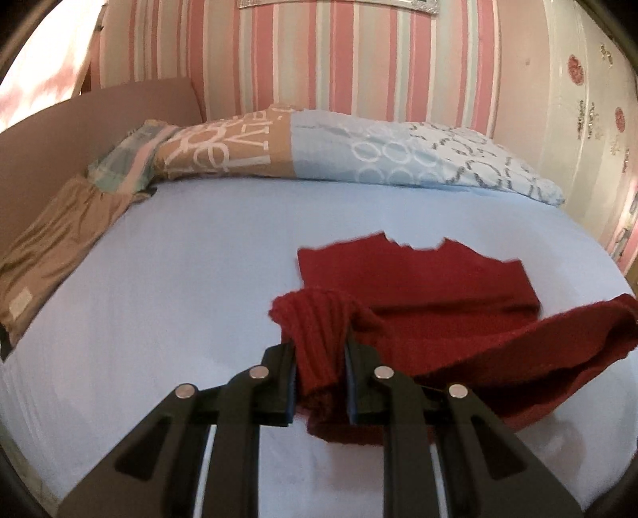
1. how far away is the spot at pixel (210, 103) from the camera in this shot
around 1.411 metres
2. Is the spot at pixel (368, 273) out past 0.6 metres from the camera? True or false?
false
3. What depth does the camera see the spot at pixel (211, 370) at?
around 0.264 metres
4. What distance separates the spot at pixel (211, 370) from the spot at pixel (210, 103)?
around 1.870 metres
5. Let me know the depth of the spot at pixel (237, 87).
around 1.350 metres
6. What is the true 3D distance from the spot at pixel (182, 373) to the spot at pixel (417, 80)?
around 1.888 metres
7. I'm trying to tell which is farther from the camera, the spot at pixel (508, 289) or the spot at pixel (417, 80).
the spot at pixel (417, 80)
